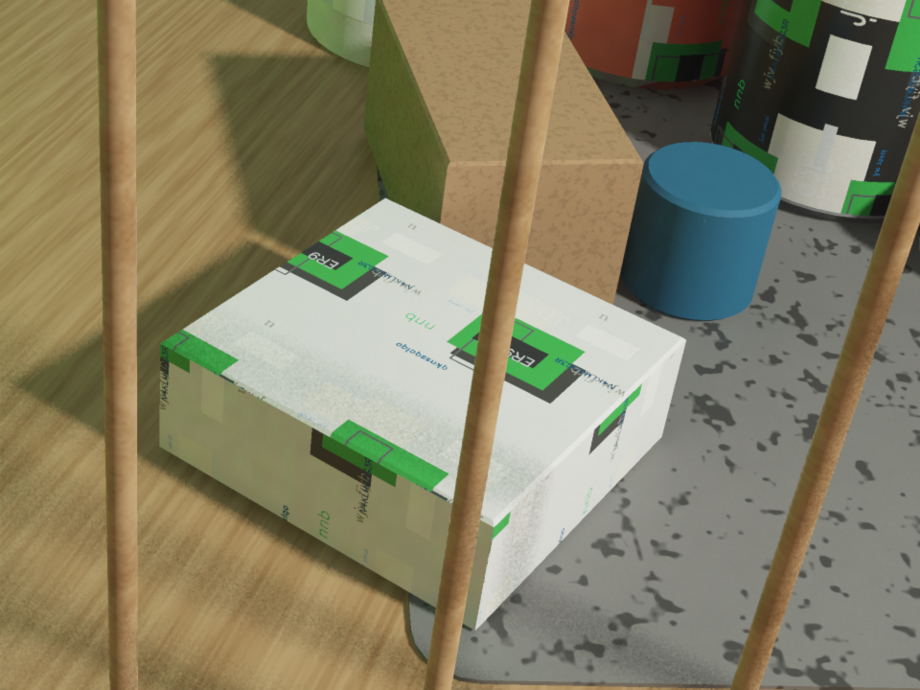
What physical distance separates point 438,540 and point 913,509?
0.12 meters

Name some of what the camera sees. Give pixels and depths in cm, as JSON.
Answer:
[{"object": "box", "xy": [465, 130], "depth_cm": 39.6}]

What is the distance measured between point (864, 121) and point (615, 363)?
14.1cm

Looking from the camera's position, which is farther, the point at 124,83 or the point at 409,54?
the point at 409,54

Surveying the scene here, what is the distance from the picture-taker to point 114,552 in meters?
0.22

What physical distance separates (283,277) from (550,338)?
62mm

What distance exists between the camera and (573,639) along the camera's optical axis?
0.33 m

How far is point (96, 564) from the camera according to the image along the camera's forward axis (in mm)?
327

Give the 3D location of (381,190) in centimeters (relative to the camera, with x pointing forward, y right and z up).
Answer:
(45.4, -2.2, 4.4)

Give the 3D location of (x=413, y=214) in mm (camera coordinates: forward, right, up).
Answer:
(389, -11, 32)

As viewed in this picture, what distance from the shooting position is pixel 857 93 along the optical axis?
44.2cm

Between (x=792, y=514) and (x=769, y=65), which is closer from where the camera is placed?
(x=792, y=514)

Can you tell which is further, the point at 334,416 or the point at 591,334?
the point at 591,334

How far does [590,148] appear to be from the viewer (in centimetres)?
39.6

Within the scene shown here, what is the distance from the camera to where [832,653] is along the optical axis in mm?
330

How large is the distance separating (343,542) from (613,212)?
0.392ft

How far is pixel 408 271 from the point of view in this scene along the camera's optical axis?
1.211 feet

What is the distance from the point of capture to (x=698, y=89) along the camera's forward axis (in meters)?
0.53
